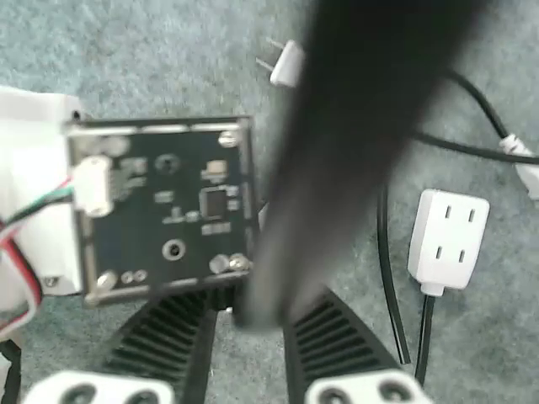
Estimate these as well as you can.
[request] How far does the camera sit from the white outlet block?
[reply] 19.6 cm
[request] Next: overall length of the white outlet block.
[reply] 5.6 cm
